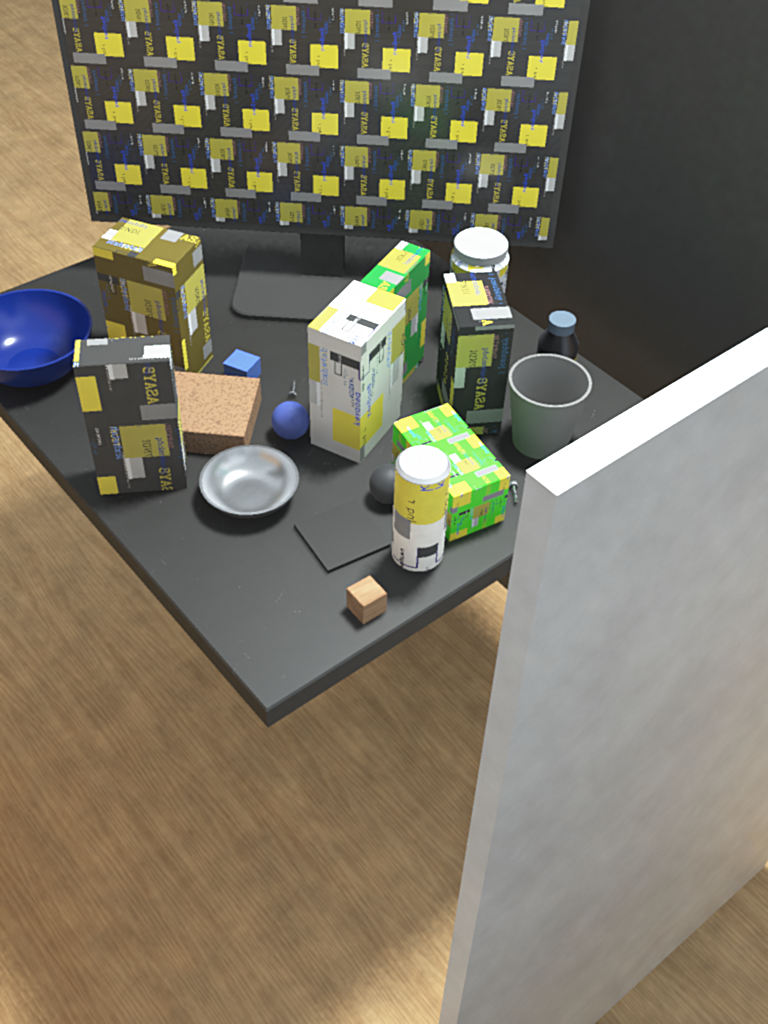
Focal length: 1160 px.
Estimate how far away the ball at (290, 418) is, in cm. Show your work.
True size: about 4.1 cm
Endpoints: (290, 401), (290, 438)
Apparent size = 438 - 401 = 37 px
Depth = focal length * true size / apparent size = 1160 * 4.1 / 37 = 128.5 cm
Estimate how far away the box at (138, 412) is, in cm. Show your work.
True size: about 9.5 cm
Endpoints: (85, 420), (178, 407)
Apparent size = sqrt((178 - 85)^2 + (420 - 407)^2) = 94 px
Depth = focal length * true size / apparent size = 1160 * 9.5 / 94 = 117.2 cm
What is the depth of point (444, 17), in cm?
125.4
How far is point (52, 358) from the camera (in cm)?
139.8
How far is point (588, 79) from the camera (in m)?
1.320
